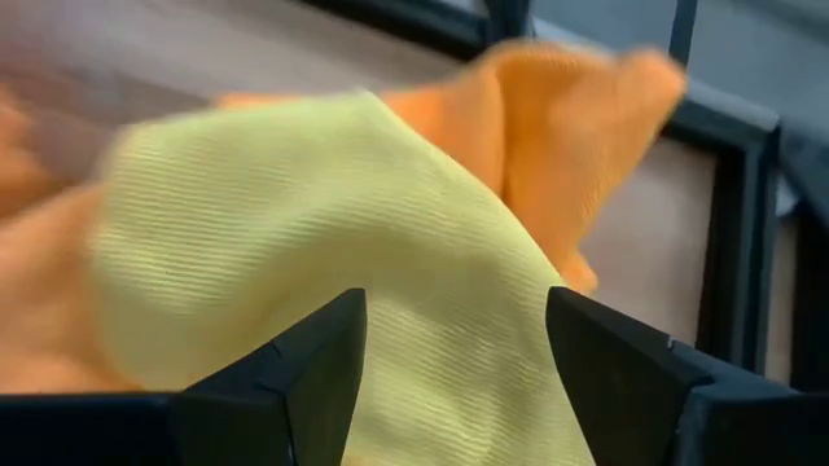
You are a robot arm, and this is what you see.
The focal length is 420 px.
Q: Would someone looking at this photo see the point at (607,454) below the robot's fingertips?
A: Yep.
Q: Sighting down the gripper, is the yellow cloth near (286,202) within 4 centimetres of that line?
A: nope
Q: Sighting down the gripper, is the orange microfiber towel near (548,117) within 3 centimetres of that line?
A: nope
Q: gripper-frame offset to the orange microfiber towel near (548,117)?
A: Go 3.7 centimetres to the right, 4.2 centimetres up and 6.6 centimetres forward.
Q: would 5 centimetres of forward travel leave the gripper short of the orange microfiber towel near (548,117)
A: yep
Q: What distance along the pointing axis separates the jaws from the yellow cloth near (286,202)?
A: Roughly 3.8 centimetres ahead of the tips.
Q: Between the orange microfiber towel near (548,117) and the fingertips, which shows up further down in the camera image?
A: The fingertips are further down in the camera image.
